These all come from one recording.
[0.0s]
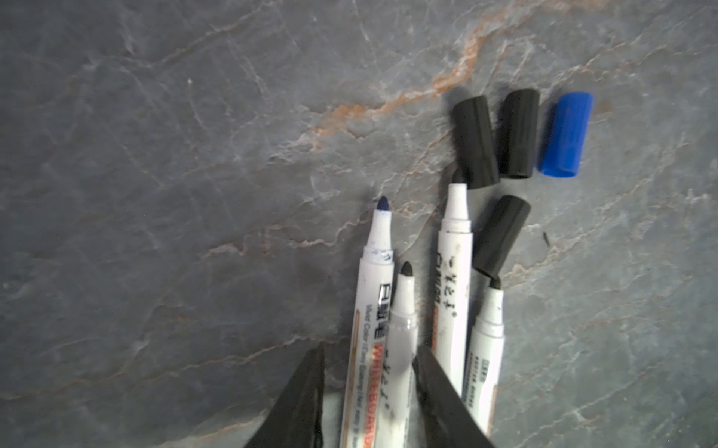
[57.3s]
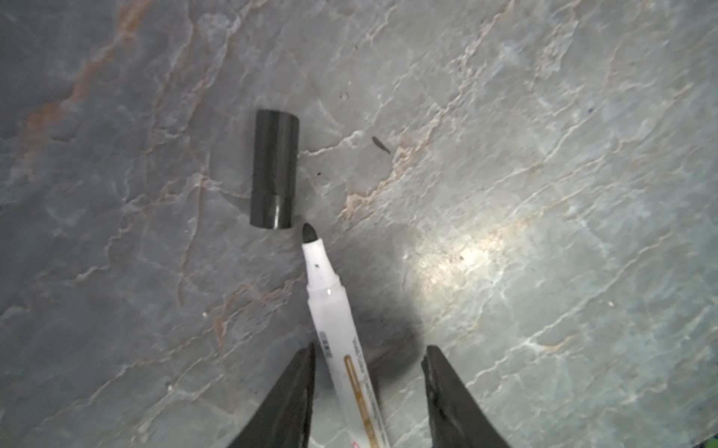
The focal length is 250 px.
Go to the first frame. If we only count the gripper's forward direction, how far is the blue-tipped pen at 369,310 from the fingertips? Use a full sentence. The blue-tipped pen at 369,310 lies ahead of the gripper tips, along the gripper axis, by 1.5 centimeters.
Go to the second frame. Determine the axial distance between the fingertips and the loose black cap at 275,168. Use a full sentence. For the fingertips to be even with the loose black cap at 275,168, the arm must advance 1.6 centimeters.
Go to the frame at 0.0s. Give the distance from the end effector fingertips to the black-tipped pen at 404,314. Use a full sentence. The black-tipped pen at 404,314 sits 2.5 centimeters from the gripper's fingertips.
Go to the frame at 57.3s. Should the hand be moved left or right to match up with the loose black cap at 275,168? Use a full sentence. In the photo, the loose black cap at 275,168 is found to the left of the gripper.
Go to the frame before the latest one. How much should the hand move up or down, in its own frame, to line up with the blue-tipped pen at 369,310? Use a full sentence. In the wrist camera image, the vertical offset of the blue-tipped pen at 369,310 from the gripper's pointing line is 1.1 centimeters up.
